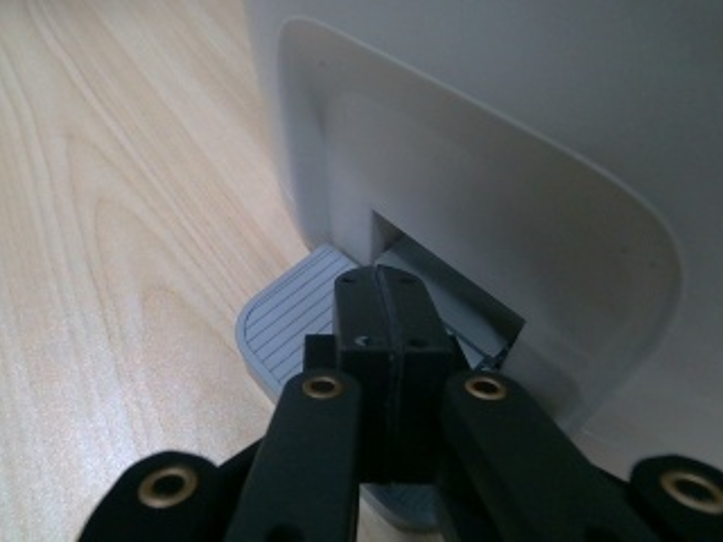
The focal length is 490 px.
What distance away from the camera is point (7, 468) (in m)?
0.10

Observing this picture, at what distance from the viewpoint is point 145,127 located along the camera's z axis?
17.5cm

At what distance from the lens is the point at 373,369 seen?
0.250 feet

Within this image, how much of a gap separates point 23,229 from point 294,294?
9.5cm

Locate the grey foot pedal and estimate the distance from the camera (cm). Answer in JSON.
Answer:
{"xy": [292, 317], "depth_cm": 11.6}

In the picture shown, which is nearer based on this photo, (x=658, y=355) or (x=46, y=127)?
(x=658, y=355)

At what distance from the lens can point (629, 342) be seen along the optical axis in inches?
2.74

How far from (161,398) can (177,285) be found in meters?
0.03

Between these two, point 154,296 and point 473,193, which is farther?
point 154,296

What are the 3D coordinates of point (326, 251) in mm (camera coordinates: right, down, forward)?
(-9, -5, 119)

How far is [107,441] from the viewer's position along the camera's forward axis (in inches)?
4.24

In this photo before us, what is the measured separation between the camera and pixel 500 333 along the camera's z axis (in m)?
0.10

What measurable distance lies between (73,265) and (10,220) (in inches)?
1.27

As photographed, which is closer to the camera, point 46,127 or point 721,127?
point 721,127

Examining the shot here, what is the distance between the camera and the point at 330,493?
5.1 centimetres

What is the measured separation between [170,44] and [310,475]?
0.21 meters

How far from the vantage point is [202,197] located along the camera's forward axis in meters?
0.15

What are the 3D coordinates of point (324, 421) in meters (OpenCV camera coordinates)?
(-0.005, 0.019, 0.062)
